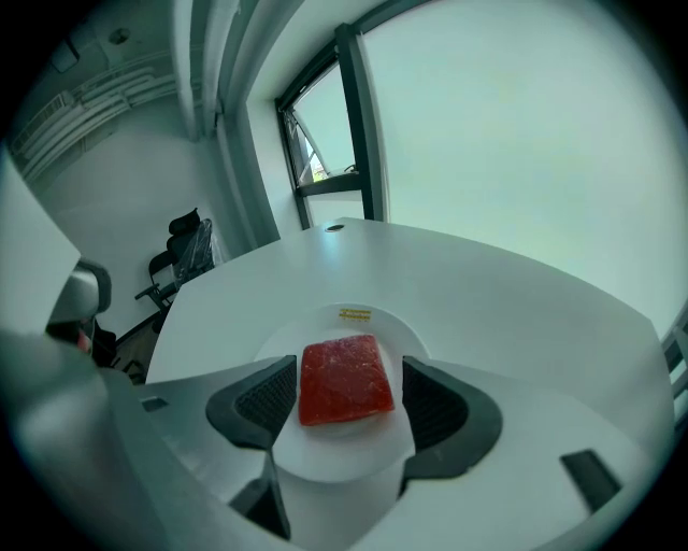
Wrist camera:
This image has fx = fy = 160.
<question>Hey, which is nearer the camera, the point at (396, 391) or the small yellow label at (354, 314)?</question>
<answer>The point at (396, 391)</answer>
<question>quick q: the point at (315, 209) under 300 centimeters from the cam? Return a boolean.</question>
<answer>True</answer>
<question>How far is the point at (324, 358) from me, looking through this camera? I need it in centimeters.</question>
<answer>~11.8 centimeters</answer>
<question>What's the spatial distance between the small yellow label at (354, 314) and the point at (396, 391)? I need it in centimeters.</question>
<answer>~8.3 centimeters</answer>
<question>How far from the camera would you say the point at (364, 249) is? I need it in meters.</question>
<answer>~0.324 meters</answer>
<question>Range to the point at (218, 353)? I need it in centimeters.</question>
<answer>~15.6 centimeters</answer>
